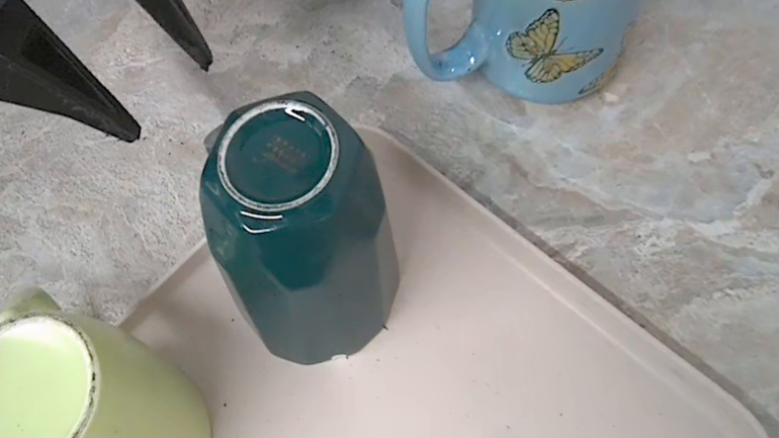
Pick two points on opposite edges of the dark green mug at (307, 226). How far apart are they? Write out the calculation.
Actual size ≈ 7.1 cm
Edge pixels: (212, 250), (386, 207)
Size in the image = √((386 − 212)² + (250 − 207)²) = 179 px
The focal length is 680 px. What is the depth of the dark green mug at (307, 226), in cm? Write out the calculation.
Depth = focal length × actual size / size in the image = 680 × 7.1 / 179 = 27.0 cm
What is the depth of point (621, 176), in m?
0.356
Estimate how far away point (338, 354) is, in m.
0.338
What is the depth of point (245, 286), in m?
0.284
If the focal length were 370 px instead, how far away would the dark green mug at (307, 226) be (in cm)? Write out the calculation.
Depth = focal length × actual size / size in the image = 370 × 7.1 / 179 = 14.7 cm
